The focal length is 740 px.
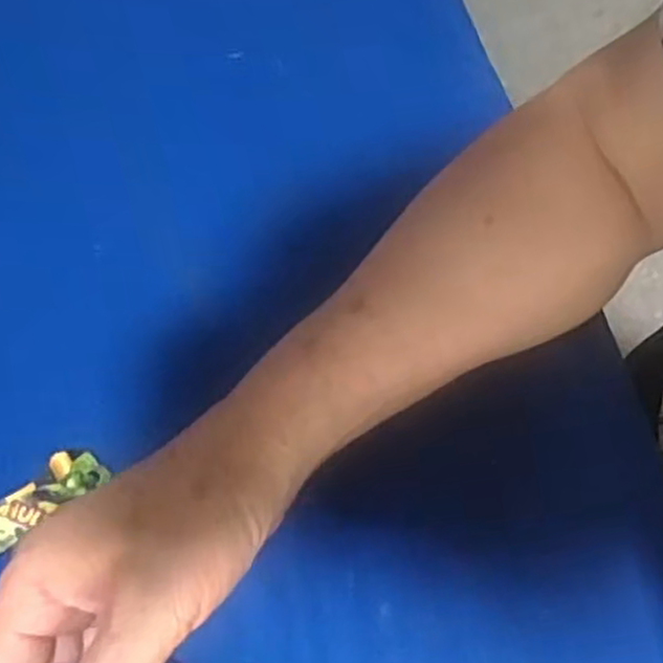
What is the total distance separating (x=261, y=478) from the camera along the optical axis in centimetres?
28.0

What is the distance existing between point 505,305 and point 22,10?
0.417m

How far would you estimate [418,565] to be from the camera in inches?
13.41

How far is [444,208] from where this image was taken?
1.041ft

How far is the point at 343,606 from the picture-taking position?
332 mm

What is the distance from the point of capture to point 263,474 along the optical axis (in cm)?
28.1

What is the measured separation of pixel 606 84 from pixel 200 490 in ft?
0.770

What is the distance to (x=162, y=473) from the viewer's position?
272 mm

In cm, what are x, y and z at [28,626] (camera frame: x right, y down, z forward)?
(-9.8, 9.8, 26.8)

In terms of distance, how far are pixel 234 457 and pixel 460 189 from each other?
147 mm

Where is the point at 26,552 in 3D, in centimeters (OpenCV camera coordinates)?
(-9.9, 7.4, 27.0)

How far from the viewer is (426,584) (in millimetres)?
335

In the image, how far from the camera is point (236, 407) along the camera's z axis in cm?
28.8

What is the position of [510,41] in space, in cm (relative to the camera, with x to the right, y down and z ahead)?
(35.7, -57.5, 143.4)

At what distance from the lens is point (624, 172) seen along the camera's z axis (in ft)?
1.044
